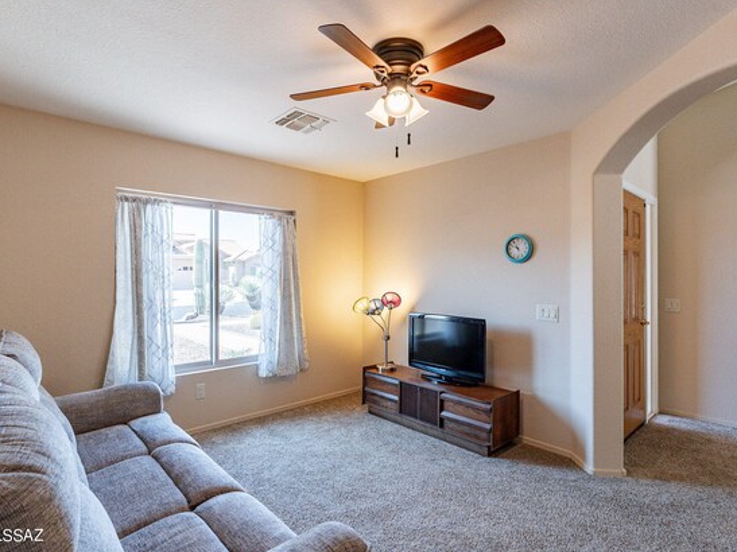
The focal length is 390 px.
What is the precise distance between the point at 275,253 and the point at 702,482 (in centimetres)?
377

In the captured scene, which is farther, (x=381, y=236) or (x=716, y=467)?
(x=381, y=236)

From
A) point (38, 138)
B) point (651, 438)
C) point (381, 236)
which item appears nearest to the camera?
point (38, 138)

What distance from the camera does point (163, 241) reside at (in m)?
3.24

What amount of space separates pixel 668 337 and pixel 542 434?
1917 mm

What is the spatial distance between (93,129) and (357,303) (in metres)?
2.79

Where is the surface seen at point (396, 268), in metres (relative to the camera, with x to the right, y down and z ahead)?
(0.31, -0.08, 4.40)

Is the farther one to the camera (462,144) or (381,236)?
(381,236)

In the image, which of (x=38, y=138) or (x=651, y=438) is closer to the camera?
(x=38, y=138)

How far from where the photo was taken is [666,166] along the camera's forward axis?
4058 mm

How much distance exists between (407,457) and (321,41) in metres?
2.84

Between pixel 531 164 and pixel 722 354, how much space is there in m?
2.59

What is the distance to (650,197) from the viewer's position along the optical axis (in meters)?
3.90

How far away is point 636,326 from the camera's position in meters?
3.58

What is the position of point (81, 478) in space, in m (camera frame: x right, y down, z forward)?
(-1.00, 0.70, 1.34)

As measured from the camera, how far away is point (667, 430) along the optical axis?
3611 millimetres

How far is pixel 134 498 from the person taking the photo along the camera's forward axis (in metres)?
1.62

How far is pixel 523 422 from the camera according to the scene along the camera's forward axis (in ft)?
11.1

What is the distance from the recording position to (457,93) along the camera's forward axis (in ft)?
6.46

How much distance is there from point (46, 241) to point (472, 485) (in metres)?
3.41

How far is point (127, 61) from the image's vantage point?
2.06 meters

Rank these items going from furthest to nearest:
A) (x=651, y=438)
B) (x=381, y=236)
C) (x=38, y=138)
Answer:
1. (x=381, y=236)
2. (x=651, y=438)
3. (x=38, y=138)

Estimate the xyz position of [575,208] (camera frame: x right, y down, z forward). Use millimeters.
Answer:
(1560, -513, 2998)
